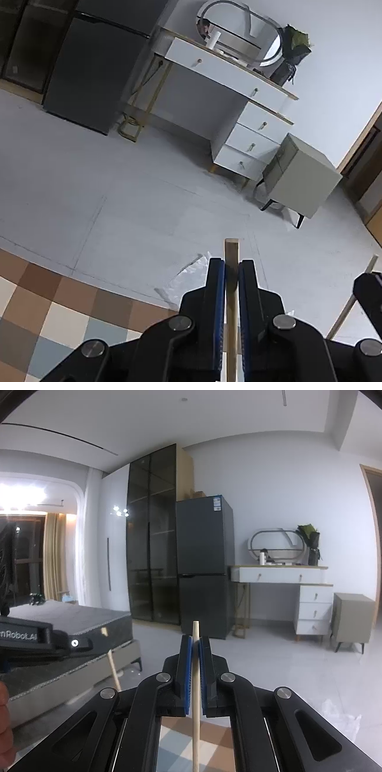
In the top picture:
1. Tell me how far it is between the point at (123,124) and the point at (102,31). [m]
0.68 m
2. So which is further, the chopstick seen at (232,349) or the point at (358,338)?
the point at (358,338)
3. Less than 2.6 m from the camera: is that where the point at (153,223) is? Yes or no?
yes
4. Which is the far one, the point at (102,31) or the point at (334,110)?
the point at (334,110)
5. Work out how far the point at (181,201) is from the camera's viewpoint. [m]
1.45 m
6. How far into the scene is the point at (123,124), counting from the camera in m?
1.83 m
7. Along the viewing direction, how far away is the point at (114,218) in m?
1.12 m
